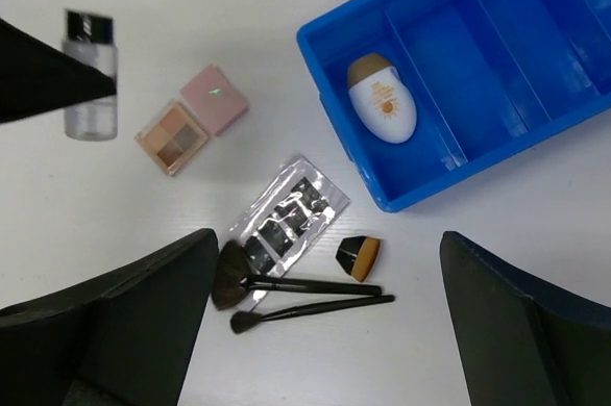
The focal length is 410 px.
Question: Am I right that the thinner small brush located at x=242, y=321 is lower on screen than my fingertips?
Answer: Yes.

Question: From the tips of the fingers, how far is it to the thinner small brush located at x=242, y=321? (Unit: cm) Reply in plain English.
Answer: Straight-line range from the fingertips to the thinner small brush located at x=242, y=321: 33.1 cm.

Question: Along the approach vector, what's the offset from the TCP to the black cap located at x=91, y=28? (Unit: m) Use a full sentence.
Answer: The remaining forward travel before the fingers are even with the black cap located at x=91, y=28 is 0.175 m.

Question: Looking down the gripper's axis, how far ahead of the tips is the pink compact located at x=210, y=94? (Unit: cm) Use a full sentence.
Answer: The approach-axis offset between the TCP and the pink compact located at x=210, y=94 is 31.1 cm.

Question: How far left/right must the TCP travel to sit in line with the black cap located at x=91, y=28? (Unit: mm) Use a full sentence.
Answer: I need to move sideways to line up with the black cap located at x=91, y=28, and the move is 165 mm left.

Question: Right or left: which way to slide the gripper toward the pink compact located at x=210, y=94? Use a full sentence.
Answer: The side of the gripper that the pink compact located at x=210, y=94 is on is the left.

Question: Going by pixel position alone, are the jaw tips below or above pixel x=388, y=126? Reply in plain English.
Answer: The jaw tips appear below pixel x=388, y=126 in the picture.

